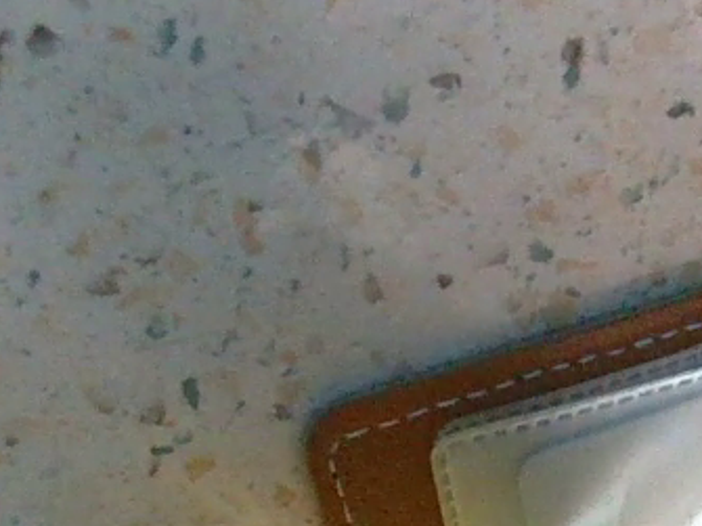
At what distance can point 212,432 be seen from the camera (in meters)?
0.077

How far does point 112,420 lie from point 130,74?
0.099 ft

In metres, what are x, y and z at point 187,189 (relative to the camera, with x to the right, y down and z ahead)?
(-0.014, -0.006, 0.071)

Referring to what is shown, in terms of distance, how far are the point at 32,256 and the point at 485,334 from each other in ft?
0.137

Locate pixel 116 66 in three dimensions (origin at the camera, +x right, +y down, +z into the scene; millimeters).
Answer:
(-18, -15, 67)

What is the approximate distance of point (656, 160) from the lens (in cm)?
8.0

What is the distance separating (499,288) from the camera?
80 mm

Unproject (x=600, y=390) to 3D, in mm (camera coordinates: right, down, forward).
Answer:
(25, 13, 80)

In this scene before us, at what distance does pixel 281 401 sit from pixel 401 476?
14mm

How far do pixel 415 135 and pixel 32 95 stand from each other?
31mm

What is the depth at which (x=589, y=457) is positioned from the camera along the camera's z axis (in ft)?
0.266

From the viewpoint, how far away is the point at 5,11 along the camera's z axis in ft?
0.211

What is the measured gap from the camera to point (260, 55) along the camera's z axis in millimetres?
69

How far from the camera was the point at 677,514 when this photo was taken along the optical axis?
8.4 centimetres

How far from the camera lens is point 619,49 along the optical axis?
0.076 metres

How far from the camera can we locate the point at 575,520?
82 millimetres
